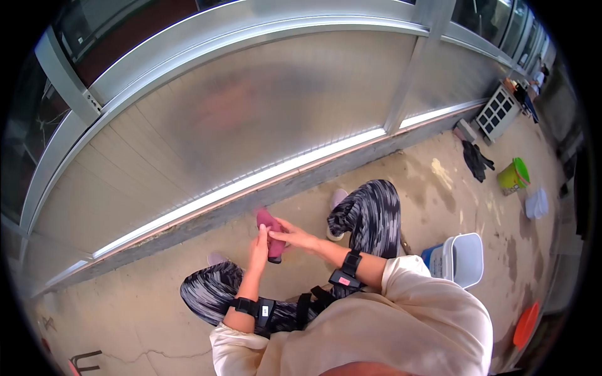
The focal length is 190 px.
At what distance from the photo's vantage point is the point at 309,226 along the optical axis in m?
0.87

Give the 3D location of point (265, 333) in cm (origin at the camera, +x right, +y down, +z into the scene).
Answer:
(-6.9, 33.8, 35.9)

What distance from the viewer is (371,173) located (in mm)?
983

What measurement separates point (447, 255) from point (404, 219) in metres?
0.33

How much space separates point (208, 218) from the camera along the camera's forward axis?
2.479ft

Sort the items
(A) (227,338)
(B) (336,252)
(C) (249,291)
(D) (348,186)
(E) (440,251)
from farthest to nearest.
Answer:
(D) (348,186), (E) (440,251), (B) (336,252), (C) (249,291), (A) (227,338)

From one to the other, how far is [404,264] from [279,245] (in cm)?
30.3

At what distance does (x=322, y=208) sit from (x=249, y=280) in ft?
1.86

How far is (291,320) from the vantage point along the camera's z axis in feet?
1.37

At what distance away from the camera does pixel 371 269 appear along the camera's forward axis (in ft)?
1.23

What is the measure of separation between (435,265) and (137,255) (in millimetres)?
1486

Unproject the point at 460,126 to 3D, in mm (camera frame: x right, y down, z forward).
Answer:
(1308, -505, 1041)

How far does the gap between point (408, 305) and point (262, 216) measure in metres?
0.42

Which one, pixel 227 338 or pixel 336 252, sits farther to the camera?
pixel 336 252

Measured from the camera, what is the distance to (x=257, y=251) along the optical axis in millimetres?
433

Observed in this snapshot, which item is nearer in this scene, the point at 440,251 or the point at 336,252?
the point at 336,252

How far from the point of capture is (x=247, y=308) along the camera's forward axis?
347 millimetres

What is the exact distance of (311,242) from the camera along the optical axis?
44.3 cm

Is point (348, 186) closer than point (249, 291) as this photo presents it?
No

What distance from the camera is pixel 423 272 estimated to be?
353 millimetres

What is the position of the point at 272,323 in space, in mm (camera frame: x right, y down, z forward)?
(-56, 336, 398)

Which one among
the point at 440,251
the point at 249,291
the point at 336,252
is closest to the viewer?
the point at 249,291

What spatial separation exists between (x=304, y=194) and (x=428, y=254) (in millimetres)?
688
